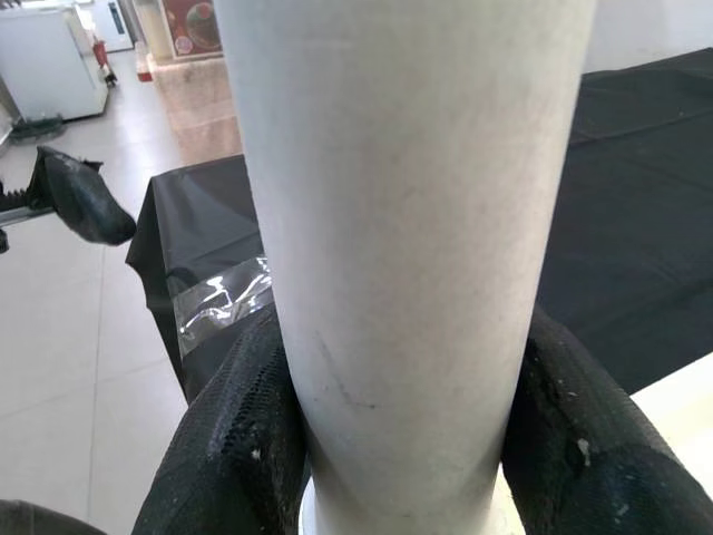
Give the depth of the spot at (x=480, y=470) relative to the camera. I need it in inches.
2.8 in.
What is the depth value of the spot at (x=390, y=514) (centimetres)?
7.1 cm.
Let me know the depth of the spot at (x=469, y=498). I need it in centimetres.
7.3 cm.
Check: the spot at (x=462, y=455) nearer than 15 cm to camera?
Yes.
